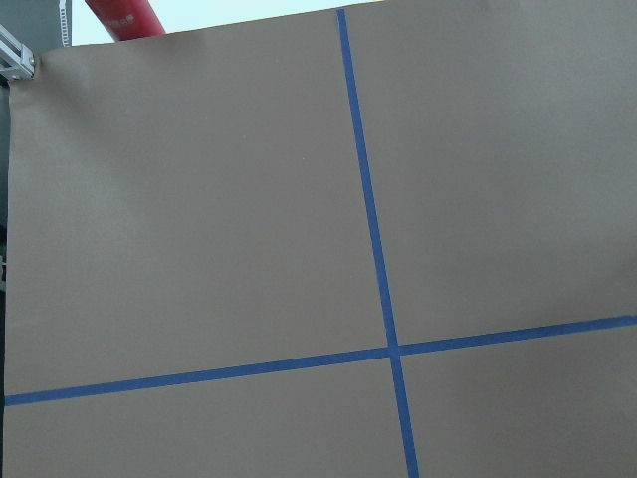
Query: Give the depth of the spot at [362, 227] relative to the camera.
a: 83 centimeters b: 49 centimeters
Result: b
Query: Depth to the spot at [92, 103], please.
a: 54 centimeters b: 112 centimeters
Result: a
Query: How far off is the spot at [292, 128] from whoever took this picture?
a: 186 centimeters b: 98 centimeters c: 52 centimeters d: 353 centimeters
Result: c
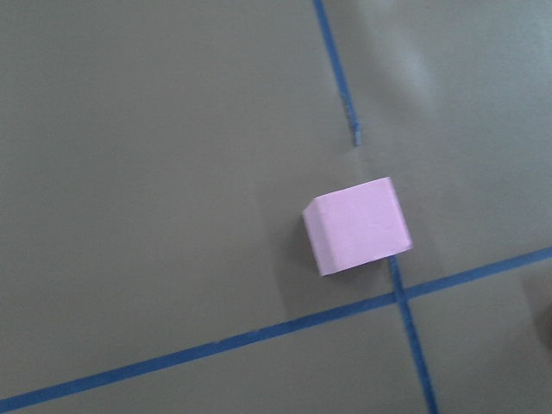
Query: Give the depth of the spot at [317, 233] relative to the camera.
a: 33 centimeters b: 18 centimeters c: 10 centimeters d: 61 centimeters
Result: a
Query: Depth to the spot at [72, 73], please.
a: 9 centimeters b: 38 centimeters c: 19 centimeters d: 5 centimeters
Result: b
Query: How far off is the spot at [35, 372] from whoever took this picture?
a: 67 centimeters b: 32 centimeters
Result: b
